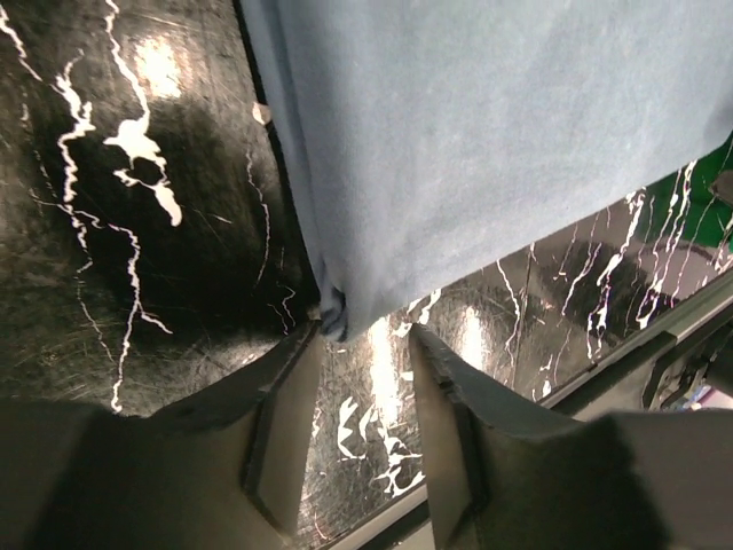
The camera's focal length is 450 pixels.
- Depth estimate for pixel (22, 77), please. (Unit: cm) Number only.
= 8.6
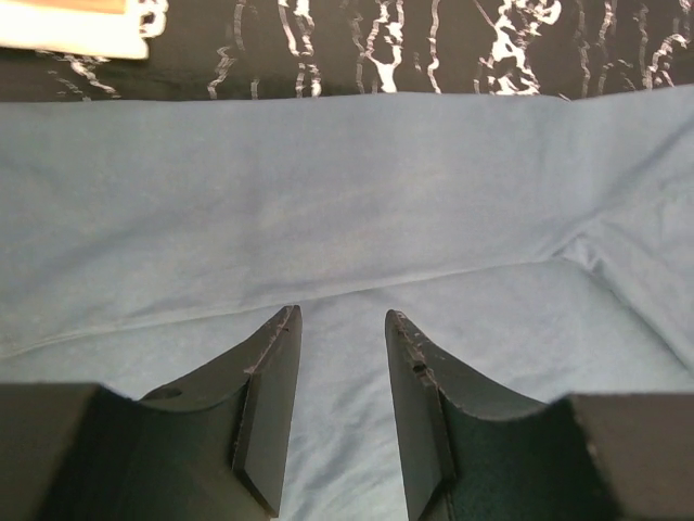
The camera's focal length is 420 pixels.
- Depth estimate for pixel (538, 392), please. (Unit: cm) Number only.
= 35.6
